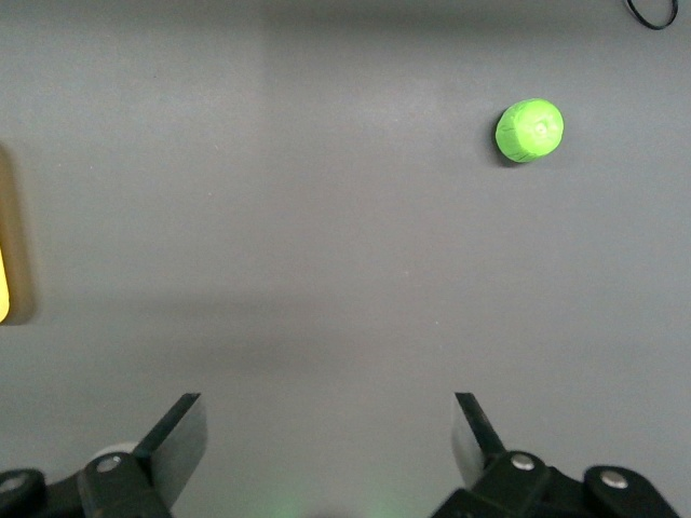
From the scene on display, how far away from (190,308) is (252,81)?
32.1 centimetres

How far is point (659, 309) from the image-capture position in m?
0.59

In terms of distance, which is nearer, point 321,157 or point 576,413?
point 321,157

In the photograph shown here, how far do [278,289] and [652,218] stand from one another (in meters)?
0.53

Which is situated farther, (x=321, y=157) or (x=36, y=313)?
(x=36, y=313)

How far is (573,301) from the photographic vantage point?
590 mm

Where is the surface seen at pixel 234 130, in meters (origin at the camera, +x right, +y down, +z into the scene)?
(-0.149, -0.172, 0.547)

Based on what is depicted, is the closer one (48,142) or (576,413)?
(48,142)

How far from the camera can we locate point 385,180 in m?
0.56

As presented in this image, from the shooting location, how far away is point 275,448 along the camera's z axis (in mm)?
636

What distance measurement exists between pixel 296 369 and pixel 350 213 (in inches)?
9.50

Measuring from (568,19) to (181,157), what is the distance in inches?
20.71

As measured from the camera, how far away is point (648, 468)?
0.64 metres

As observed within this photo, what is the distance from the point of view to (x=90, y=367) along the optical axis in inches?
24.12

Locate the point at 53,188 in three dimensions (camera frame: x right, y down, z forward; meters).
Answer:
(-0.401, -0.098, 0.563)

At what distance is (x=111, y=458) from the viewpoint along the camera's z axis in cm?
10.7

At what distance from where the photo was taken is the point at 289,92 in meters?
0.54

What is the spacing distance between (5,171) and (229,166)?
0.30m

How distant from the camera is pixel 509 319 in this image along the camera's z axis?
59.6 cm

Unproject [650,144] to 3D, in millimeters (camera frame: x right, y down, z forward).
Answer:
(400, -155, 548)

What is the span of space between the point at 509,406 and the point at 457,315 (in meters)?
0.17
